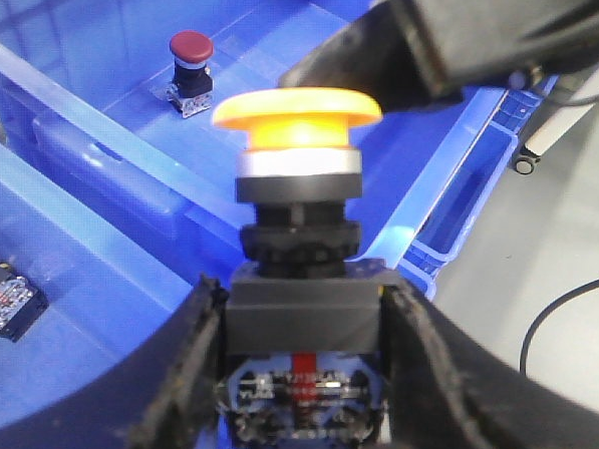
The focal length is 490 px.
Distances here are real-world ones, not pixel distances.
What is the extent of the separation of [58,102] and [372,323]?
0.761 ft

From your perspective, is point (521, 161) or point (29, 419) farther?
point (521, 161)

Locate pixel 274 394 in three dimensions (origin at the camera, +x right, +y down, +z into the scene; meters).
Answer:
(-0.005, 0.035, 0.104)

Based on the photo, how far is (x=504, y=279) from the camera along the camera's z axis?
1285 millimetres

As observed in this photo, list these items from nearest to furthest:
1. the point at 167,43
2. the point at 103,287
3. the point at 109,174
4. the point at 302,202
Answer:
the point at 302,202 < the point at 103,287 < the point at 109,174 < the point at 167,43

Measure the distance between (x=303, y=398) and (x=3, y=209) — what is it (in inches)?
8.96

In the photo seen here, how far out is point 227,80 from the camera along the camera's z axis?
0.519 meters

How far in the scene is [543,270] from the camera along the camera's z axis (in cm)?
131.0

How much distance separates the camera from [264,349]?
10.2cm

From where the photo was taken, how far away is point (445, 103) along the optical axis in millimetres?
187

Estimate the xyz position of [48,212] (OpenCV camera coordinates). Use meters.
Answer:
(-0.115, -0.005, 0.229)

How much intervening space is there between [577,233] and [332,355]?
149.3 cm

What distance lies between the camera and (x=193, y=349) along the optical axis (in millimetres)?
82

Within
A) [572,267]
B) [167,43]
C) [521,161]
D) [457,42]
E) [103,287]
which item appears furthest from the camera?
[521,161]

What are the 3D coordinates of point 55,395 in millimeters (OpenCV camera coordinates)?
(-156, 109, 325)

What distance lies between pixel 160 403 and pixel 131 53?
448mm

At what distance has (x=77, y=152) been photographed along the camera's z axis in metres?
0.275

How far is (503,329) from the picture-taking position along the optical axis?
3.960 ft

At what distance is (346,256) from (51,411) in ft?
0.210

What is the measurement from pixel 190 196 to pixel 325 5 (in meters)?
0.454

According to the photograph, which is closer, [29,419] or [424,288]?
[29,419]

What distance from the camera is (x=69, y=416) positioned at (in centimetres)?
6.2

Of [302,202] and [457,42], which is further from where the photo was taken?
[457,42]
